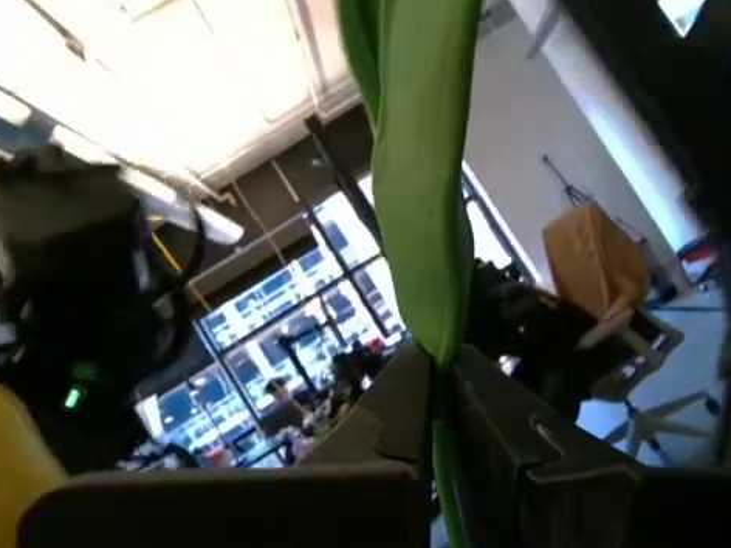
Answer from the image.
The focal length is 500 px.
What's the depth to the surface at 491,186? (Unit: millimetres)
The surface at 491,186 sits about 4222 millimetres away.
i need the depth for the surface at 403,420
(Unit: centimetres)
It's 7.0 centimetres away.
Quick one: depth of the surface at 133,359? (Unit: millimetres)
Its depth is about 259 millimetres.
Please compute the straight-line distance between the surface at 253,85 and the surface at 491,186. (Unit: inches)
Close to 80.9 inches.
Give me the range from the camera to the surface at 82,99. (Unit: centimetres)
I'd estimate 301.9 centimetres.
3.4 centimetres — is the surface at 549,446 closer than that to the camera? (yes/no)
no
